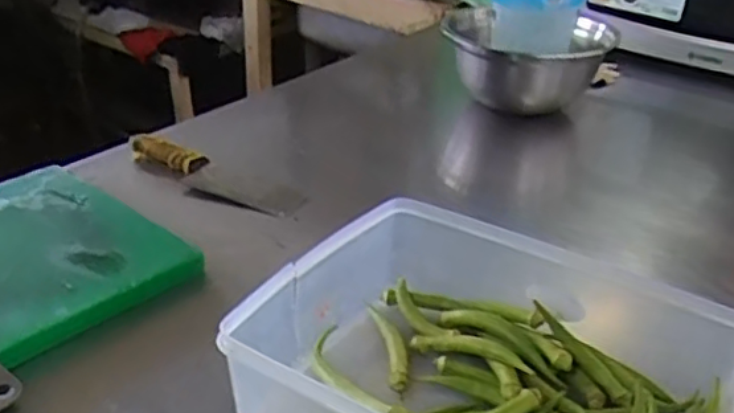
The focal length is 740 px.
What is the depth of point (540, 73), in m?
1.141
